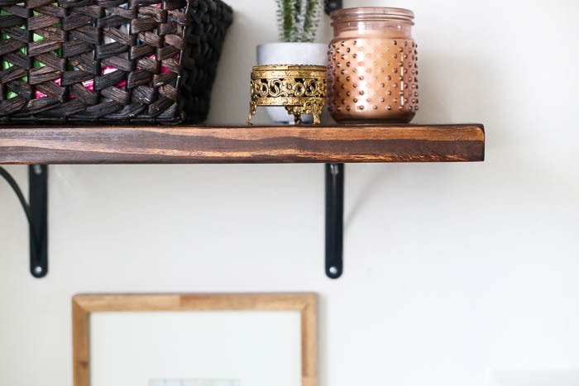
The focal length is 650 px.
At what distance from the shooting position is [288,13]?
69 cm

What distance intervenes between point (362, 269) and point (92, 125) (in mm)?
370

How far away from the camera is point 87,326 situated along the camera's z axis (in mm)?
789

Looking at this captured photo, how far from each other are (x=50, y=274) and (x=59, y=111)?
26cm

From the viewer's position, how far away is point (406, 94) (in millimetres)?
652

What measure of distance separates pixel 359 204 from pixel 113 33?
353 millimetres

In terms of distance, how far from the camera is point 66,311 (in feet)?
2.61

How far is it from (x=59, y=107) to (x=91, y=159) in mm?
74

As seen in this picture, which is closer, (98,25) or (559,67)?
(98,25)

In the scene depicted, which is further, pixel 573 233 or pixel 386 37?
pixel 573 233

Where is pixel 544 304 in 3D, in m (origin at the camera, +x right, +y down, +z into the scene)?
(0.31, 0.14, 0.80)

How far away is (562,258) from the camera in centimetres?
80

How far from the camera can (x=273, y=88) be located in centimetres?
61

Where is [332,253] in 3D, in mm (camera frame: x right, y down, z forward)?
(52, 73, 791)

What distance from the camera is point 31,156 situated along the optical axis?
0.58 meters

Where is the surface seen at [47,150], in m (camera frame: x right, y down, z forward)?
(-0.22, -0.04, 0.58)

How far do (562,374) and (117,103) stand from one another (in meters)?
0.61

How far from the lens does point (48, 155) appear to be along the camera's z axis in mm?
581

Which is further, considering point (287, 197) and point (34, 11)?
point (287, 197)

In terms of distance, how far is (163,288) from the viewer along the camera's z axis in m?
0.80

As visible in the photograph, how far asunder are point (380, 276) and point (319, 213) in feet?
0.35
